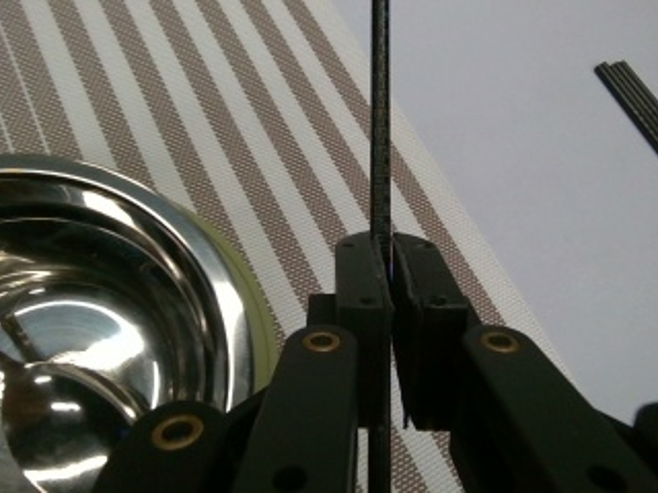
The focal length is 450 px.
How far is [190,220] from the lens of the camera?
0.457ft

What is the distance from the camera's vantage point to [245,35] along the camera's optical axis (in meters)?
0.237

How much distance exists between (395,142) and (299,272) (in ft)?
0.282

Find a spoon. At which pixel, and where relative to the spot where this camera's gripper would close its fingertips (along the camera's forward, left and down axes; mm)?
[40,401], offset (31, 105, 42)

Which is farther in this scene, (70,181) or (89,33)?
(89,33)

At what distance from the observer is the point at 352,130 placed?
225mm

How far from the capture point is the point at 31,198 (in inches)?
5.59

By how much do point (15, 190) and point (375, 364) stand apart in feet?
0.416

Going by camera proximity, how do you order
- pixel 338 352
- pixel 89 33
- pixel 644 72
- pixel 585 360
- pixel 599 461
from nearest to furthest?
1. pixel 599 461
2. pixel 338 352
3. pixel 585 360
4. pixel 89 33
5. pixel 644 72

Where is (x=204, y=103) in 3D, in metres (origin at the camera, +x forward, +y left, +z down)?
(0.217, 0.060, -0.069)

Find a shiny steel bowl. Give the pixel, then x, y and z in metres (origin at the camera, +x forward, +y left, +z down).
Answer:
[83, 298], at (0.167, 0.091, 0.019)

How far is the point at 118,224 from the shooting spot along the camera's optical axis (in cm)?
14.7

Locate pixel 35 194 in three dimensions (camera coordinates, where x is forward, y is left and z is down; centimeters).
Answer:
(14.1, 9.1, -1.6)

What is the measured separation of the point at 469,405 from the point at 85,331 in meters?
0.147

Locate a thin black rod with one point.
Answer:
(381, 124)

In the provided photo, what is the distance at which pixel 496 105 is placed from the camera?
0.811 feet

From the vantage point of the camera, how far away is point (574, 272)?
216mm

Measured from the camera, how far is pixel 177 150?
205mm

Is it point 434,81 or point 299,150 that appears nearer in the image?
point 299,150

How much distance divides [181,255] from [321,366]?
0.087 metres
